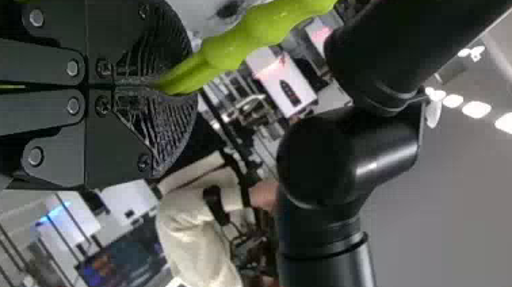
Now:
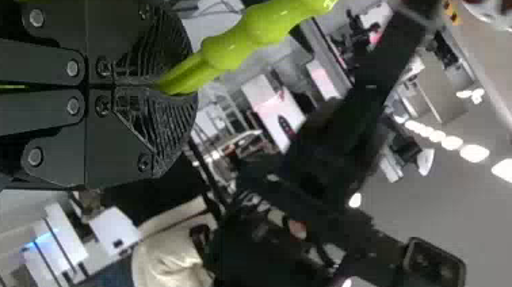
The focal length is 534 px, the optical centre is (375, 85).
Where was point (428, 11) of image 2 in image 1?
moved
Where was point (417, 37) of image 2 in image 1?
moved
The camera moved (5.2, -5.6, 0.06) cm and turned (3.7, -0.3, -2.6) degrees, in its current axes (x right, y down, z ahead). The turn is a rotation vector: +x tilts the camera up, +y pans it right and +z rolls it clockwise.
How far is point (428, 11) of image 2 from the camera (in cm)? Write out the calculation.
Same point in image 1: it moved, so can't triangulate
Estimated depth ≈ 32.9 cm
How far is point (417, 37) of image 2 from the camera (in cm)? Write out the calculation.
Same point in image 1: it moved, so can't triangulate
Estimated depth ≈ 33.6 cm
